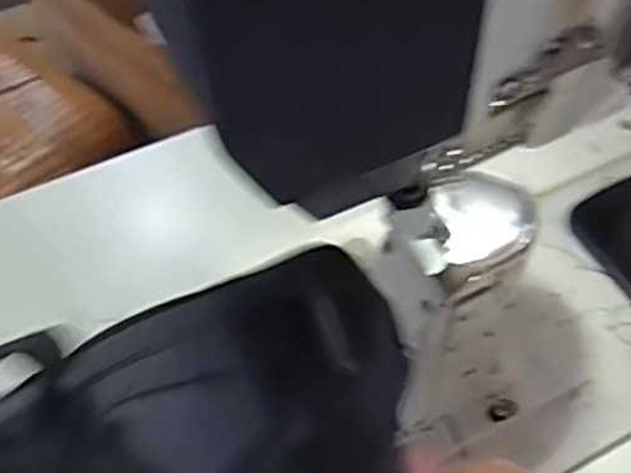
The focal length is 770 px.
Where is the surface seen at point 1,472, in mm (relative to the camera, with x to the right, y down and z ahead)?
(-84, 63, 213)

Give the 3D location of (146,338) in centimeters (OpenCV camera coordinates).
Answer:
(-4.9, 3.0, 22.6)

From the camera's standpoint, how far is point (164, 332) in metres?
0.228

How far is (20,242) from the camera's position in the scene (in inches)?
24.08

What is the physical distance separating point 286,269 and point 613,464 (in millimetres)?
311

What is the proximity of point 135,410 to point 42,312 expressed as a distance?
403mm

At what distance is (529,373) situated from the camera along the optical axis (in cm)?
49.3

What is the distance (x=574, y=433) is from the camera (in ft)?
1.544

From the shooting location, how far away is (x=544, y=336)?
51.2cm

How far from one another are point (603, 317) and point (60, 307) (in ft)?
1.294

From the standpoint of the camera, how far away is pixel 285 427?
21.0 centimetres

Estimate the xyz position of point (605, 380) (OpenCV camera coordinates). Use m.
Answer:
(0.187, 0.093, 0.493)

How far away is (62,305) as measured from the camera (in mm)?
590

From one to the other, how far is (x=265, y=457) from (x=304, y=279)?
59 mm

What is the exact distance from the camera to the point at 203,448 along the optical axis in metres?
0.206

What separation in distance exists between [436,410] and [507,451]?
48 mm

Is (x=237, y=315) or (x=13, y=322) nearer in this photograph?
(x=237, y=315)

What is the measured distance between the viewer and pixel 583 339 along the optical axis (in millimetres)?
511

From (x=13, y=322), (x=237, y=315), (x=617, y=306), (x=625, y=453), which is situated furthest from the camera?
(x=13, y=322)

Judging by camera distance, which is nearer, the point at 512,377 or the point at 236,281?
the point at 236,281

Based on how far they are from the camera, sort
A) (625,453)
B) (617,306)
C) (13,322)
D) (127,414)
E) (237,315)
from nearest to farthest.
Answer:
1. (127,414)
2. (237,315)
3. (625,453)
4. (617,306)
5. (13,322)

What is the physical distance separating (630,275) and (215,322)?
38.9cm

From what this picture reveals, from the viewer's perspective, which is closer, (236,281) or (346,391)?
(346,391)
